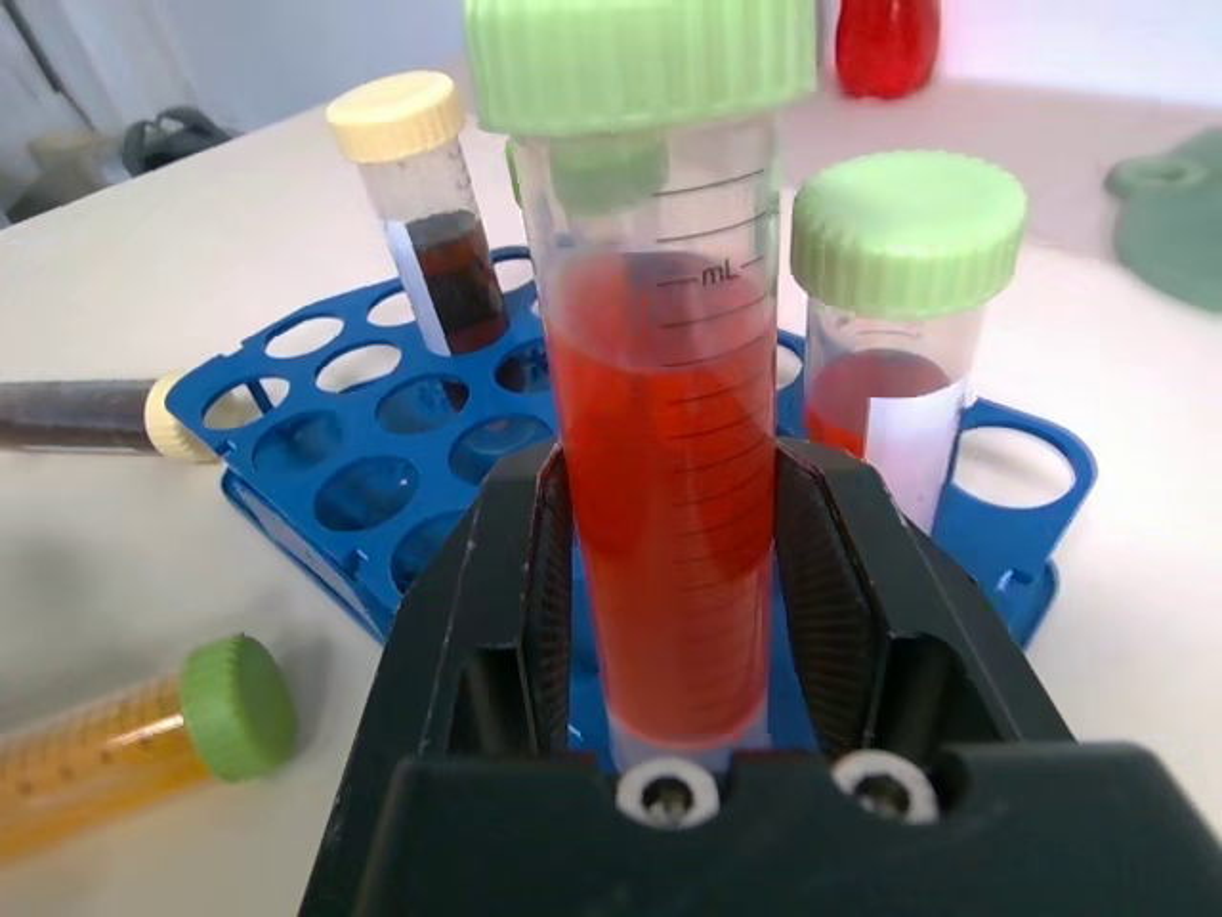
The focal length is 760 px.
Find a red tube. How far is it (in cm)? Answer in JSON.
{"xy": [884, 37], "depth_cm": 45.4}
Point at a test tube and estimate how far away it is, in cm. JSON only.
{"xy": [905, 237], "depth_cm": 10.9}
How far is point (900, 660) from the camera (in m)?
0.07
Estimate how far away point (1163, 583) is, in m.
0.19
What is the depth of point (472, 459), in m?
0.20
